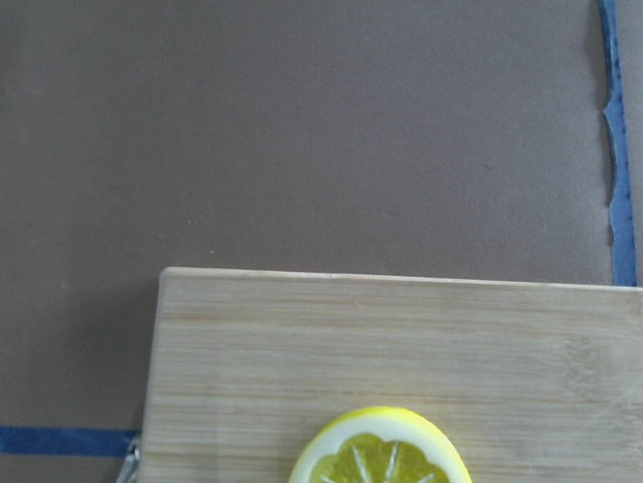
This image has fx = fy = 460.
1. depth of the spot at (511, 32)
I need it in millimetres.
211 mm
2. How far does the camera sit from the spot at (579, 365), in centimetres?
16.4 cm
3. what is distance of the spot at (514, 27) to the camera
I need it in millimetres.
211 mm
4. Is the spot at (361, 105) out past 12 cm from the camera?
yes
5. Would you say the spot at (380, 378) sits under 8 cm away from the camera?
no
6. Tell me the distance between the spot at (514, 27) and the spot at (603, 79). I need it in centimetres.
4.6 cm
